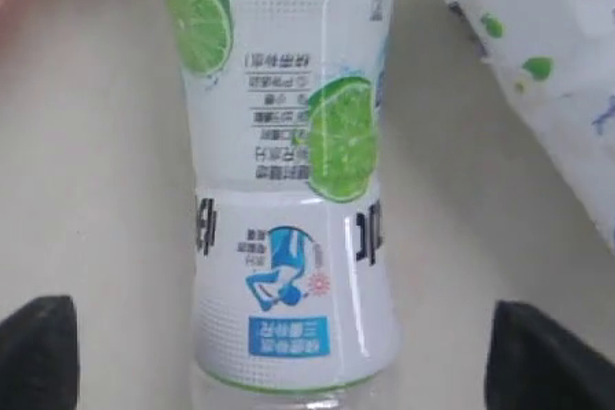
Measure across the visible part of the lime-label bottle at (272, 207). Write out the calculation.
Real size ≈ 5.6 cm
Endpoints: (195, 212), (380, 201)
Apparent size = √((380 - 195)² + (212 - 201)²) = 185 px
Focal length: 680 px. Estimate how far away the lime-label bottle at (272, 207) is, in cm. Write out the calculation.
Depth = focal length × real size / apparent size = 680 × 5.6 / 185 = 20.6 cm
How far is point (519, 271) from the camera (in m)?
0.251
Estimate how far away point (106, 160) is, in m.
0.263
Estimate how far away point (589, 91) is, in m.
0.183
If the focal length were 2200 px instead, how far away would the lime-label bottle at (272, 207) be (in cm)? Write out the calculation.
Depth = focal length × real size / apparent size = 2200 × 5.6 / 185 = 66.6 cm
